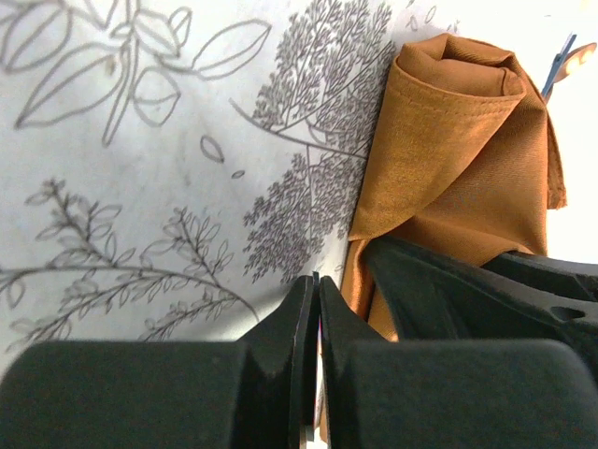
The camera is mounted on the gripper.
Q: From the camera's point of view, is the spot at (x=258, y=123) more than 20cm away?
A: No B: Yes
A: A
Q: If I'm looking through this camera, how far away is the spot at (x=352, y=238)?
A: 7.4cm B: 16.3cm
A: B
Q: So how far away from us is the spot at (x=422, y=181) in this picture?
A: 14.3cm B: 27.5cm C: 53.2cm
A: A
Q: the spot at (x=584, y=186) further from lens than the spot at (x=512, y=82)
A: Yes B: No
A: A
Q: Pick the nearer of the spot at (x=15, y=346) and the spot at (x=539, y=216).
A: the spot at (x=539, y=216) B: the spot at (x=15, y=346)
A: B
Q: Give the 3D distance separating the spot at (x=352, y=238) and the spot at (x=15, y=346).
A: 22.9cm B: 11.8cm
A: B
